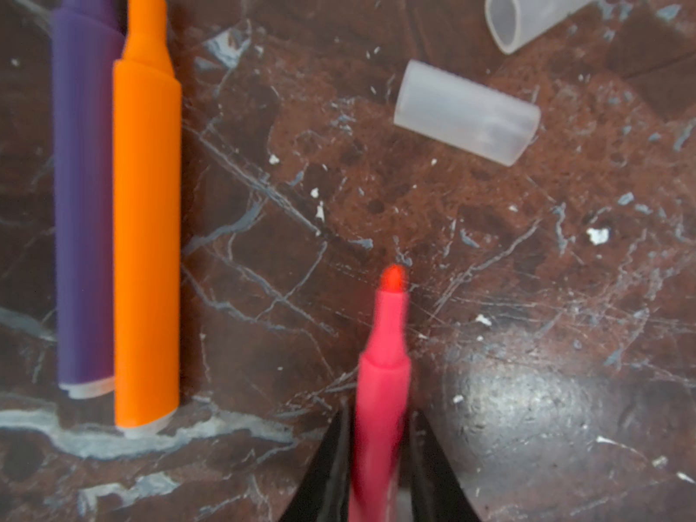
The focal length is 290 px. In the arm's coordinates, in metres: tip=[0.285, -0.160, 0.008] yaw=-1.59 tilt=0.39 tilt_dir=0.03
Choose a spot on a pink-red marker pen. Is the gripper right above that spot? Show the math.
Pink-red marker pen: pixel (385, 361)
Where the gripper would land: (377, 429)
Error right in the image ~ 0.003 m
Error up in the image ~ 0.025 m
Image right, in the arm's axes = (cos(yaw), sin(yaw)) = (cos(-1.59), sin(-1.59)) = (-0.019, -1.000)
Image up, in the arm's axes = (-sin(yaw), cos(yaw)) = (1.000, -0.019)
Move = error right * image right + error up * image up = 0.003 * (-0.019, -1.000) + 0.025 * (1.000, -0.019) = (0.025, -0.003) m
Goal = tip + move = (0.285, -0.160) + (0.025, -0.003) = (0.310, -0.163) m
Length of the move = sqrt(0.025**2 + (-0.003)**2) = 0.025 m
Lined up (within 0.02 m)? 0.025 >= 0.02, so no
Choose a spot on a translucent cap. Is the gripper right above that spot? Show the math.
Translucent cap: pixel (452, 109)
Where the gripper would land: (377, 429)
Error right in the image ~ 0.019 m
Error up in the image ~ 0.089 m
Image right, in the arm's axes = (cos(yaw), sin(yaw)) = (cos(-1.59), sin(-1.59)) = (-0.019, -1.000)
Image up, in the arm's axes = (-sin(yaw), cos(yaw)) = (1.000, -0.019)
Move = error right * image right + error up * image up = 0.019 * (-0.019, -1.000) + 0.089 * (1.000, -0.019) = (0.089, -0.021) m
Goal = tip + move = (0.285, -0.160) + (0.089, -0.021) = (0.374, -0.181) m
Length of the move = sqrt(0.089**2 + (-0.021)**2) = 0.091 m
Lined up (within 0.02 m)? 0.091 >= 0.02, so no
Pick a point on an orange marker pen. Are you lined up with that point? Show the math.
Orange marker pen: pixel (147, 88)
Where the gripper would land: (377, 429)
Error right in the image ~ -0.062 m
Error up in the image ~ 0.095 m
Image right, in the arm's axes = (cos(yaw), sin(yaw)) = (cos(-1.59), sin(-1.59)) = (-0.019, -1.000)
Image up, in the arm's axes = (-sin(yaw), cos(yaw)) = (1.000, -0.019)
Move = error right * image right + error up * image up = -0.062 * (-0.019, -1.000) + 0.095 * (1.000, -0.019) = (0.096, 0.060) m
Goal = tip + move = (0.285, -0.160) + (0.096, 0.060) = (0.381, -0.100) m
Length of the move = sqrt(0.096**2 + 0.060**2) = 0.113 m
Lined up (within 0.02 m)? 0.113 >= 0.02, so no
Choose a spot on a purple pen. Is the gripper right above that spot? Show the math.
Purple pen: pixel (86, 33)
Where the gripper would land: (377, 429)
Error right in the image ~ -0.077 m
Error up in the image ~ 0.108 m
Image right, in the arm's axes = (cos(yaw), sin(yaw)) = (cos(-1.59), sin(-1.59)) = (-0.019, -1.000)
Image up, in the arm's axes = (-sin(yaw), cos(yaw)) = (1.000, -0.019)
Move = error right * image right + error up * image up = -0.077 * (-0.019, -1.000) + 0.108 * (1.000, -0.019) = (0.109, 0.075) m
Goal = tip + move = (0.285, -0.160) + (0.109, 0.075) = (0.394, -0.085) m
Length of the move = sqrt(0.109**2 + 0.075**2) = 0.132 m
Lined up (within 0.02 m)? 0.132 >= 0.02, so no
